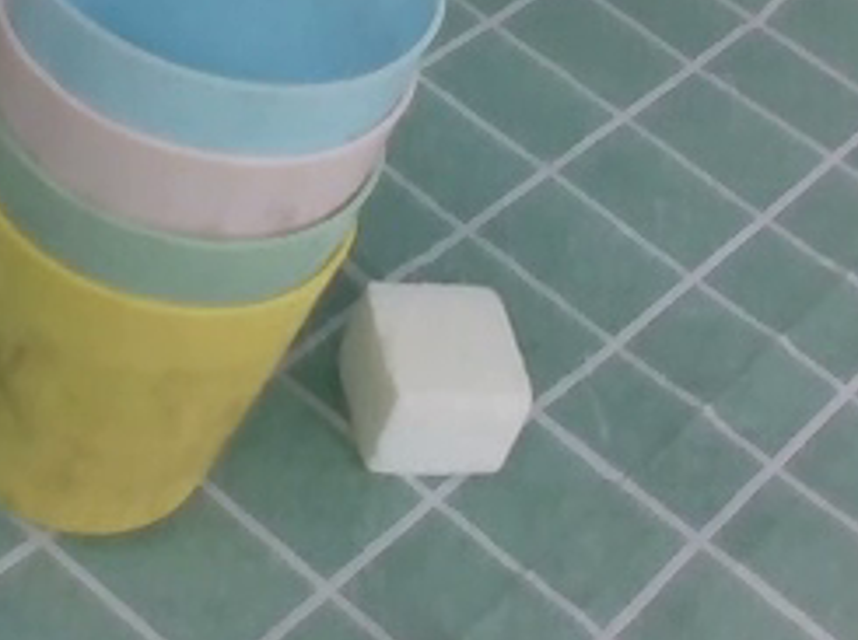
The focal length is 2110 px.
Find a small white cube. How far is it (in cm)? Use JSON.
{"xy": [436, 379], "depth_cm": 49.7}
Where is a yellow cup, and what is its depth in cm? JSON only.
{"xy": [99, 400], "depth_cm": 44.1}
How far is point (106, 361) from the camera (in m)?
0.428
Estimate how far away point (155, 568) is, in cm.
47.8
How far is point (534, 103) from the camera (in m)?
0.621
